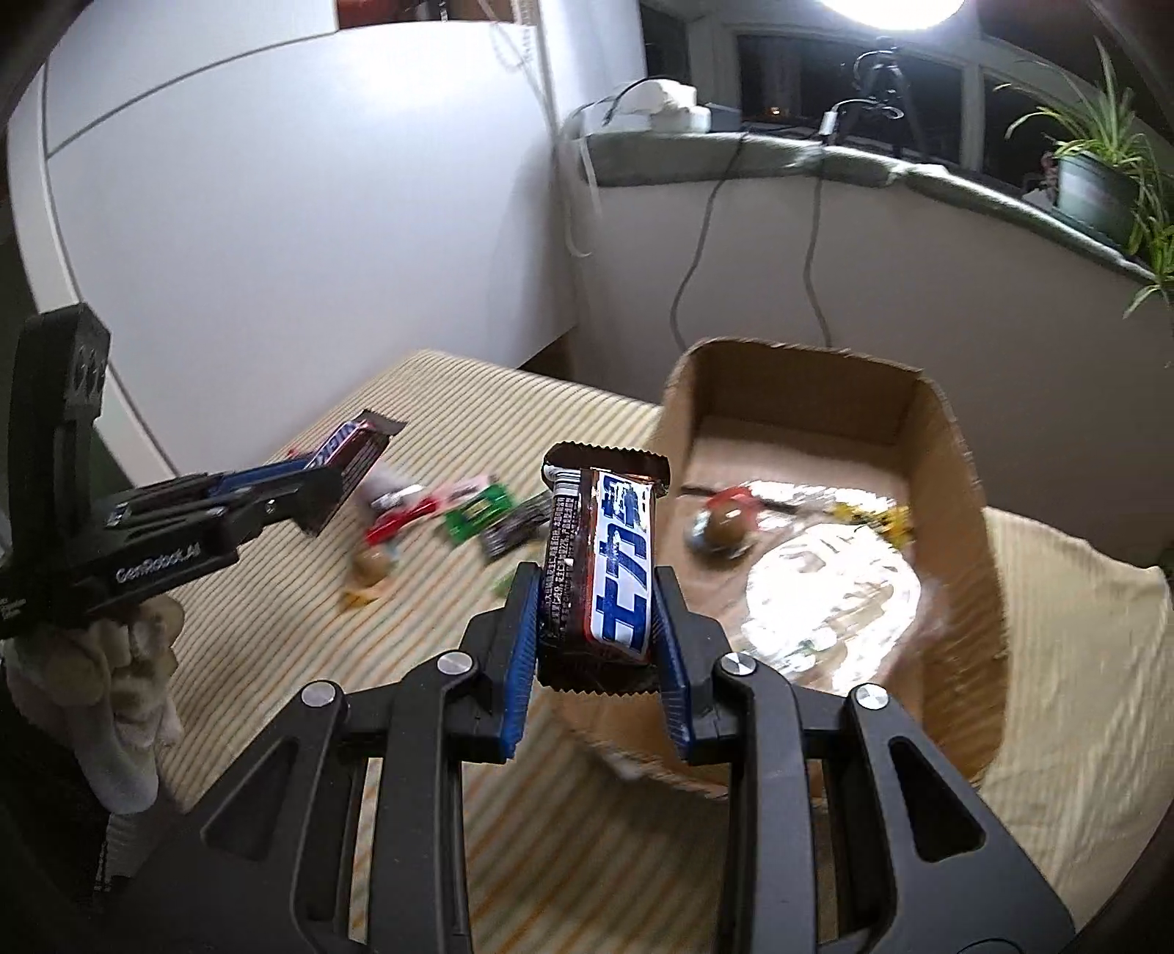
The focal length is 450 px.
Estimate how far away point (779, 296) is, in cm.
51.4
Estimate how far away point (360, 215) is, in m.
0.375
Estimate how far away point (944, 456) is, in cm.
20.6
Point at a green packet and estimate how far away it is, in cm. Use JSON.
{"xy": [491, 505], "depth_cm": 28.2}
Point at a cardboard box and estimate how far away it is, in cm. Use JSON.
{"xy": [748, 409], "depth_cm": 30.9}
